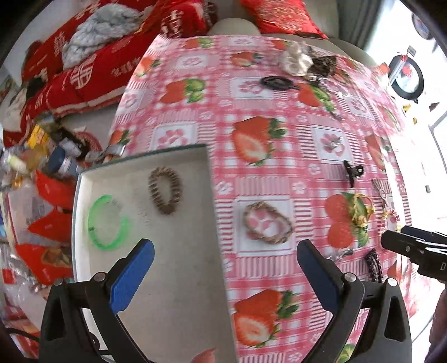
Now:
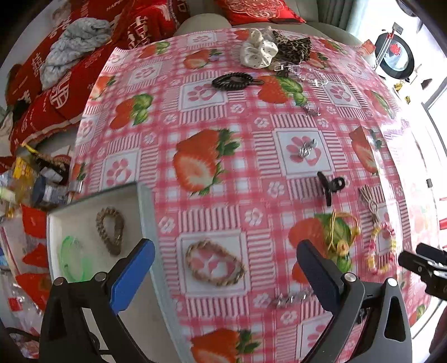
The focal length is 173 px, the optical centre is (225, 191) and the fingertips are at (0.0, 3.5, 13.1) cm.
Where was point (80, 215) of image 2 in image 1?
[121, 176]
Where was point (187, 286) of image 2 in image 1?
[241, 245]
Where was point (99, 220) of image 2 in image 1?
[152, 178]
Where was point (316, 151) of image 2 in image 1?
[341, 146]
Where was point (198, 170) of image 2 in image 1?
[254, 146]
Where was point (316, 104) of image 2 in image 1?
[340, 111]
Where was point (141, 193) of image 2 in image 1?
[208, 156]
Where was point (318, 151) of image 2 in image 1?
[343, 146]
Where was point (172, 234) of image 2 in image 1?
[229, 196]
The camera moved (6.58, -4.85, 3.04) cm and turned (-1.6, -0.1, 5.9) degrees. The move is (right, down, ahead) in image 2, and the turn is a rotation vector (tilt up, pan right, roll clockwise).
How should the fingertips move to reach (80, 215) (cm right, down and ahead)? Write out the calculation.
In image 1: (121, 176)
Lens distortion: too large to triangulate
Estimated depth: about 18.7 cm
Right of the camera: about -21.7 cm
Down from the camera: about 3.7 cm
Offset = (right, down, depth) - fingertips = (-21.7, 3.7, 18.7) - (0.0, 3.5, 13.1) = (-21.7, 0.2, 5.6) cm
If I closed now, would that point be between the fingertips? no
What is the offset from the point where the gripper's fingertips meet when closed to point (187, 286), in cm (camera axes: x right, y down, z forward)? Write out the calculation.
In image 1: (241, 245)
Lens distortion: too large to triangulate
Estimated depth: about 16.4 cm
Right of the camera: about -4.1 cm
Down from the camera: about 10.4 cm
Offset = (right, down, depth) - fingertips = (-4.1, 10.4, 16.4) - (0.0, 3.5, 13.1) = (-4.1, 6.9, 3.3) cm
If I closed now, would that point be between the fingertips? no
